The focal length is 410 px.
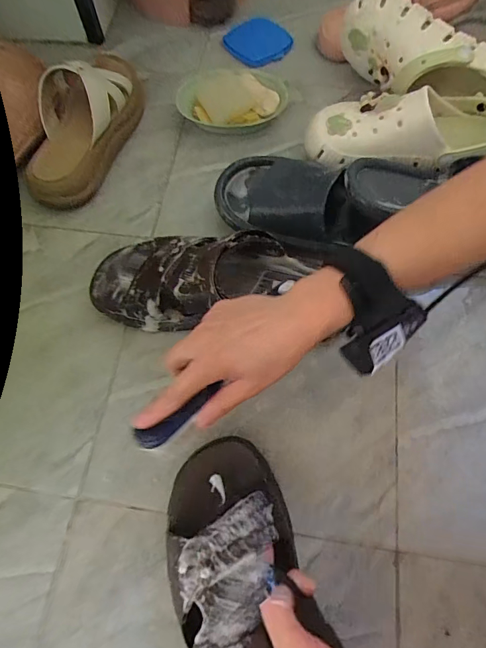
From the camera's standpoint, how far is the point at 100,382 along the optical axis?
439mm

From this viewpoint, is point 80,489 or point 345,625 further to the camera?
point 80,489

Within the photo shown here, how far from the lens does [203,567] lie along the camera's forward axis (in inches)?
12.14

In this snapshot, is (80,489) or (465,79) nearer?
(80,489)

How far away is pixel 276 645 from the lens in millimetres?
249

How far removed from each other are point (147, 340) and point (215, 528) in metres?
0.211

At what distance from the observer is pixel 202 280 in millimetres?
370

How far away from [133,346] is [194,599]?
24.9 cm

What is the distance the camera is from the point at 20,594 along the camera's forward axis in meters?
0.362

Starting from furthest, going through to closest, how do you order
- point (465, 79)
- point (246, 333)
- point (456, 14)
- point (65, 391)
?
1. point (456, 14)
2. point (465, 79)
3. point (65, 391)
4. point (246, 333)

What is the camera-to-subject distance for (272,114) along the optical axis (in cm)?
56.8

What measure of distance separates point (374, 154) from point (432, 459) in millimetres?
354

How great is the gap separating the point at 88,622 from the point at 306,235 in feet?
1.428

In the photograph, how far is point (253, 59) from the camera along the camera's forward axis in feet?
2.087

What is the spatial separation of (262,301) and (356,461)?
195mm

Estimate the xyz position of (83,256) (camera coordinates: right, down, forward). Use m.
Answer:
(-0.196, -0.084, 0.499)

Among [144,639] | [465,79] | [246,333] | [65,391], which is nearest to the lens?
[246,333]

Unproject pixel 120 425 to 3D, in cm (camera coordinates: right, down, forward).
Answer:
(-12.5, 10.4, 41.6)

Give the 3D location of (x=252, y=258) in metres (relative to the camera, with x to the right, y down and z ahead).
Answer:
(0.011, -0.074, 0.457)

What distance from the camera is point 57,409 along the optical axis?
16.84 inches

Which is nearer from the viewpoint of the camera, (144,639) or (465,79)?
(144,639)

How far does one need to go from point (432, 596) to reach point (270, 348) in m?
0.273

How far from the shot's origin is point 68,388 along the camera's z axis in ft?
1.436
